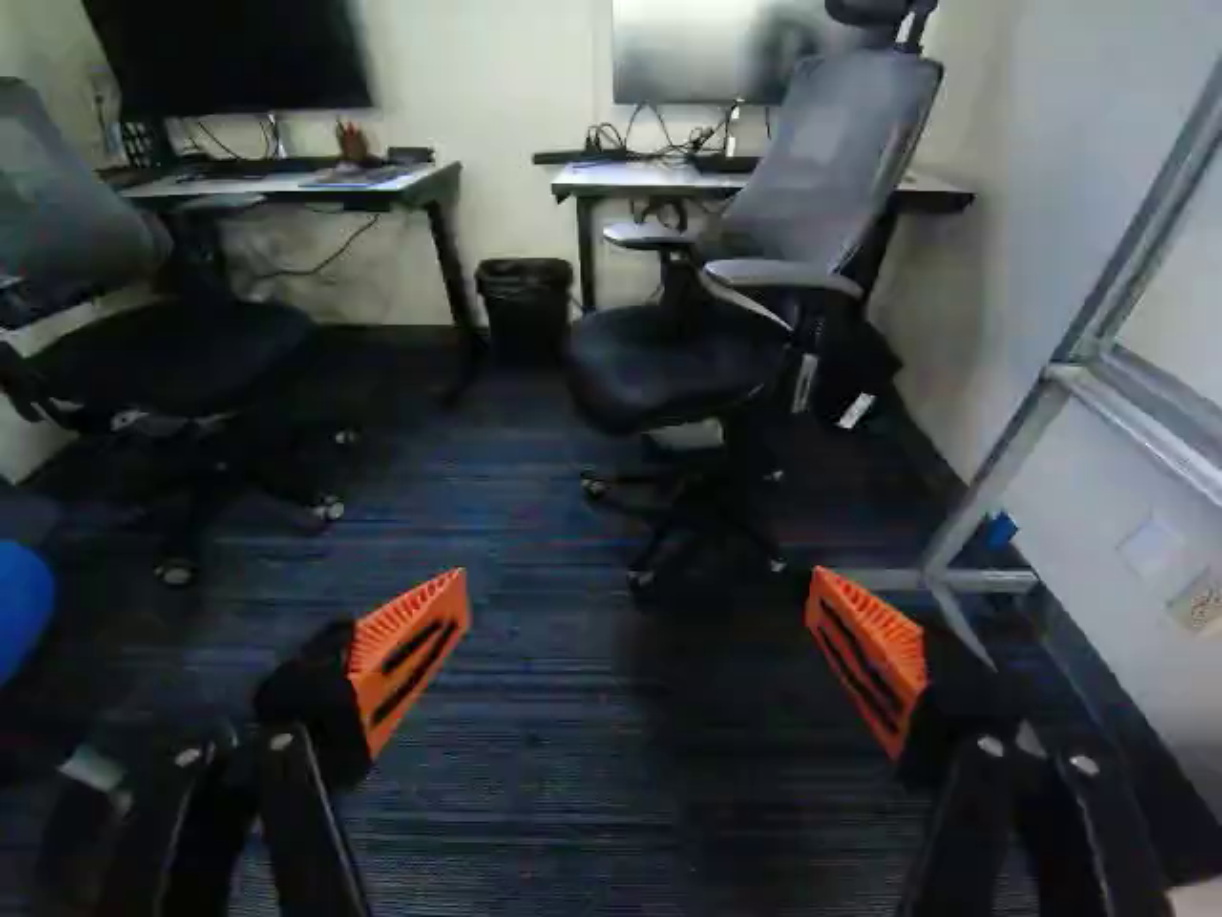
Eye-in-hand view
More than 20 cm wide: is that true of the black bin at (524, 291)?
yes

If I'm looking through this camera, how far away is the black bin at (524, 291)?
around 182 cm

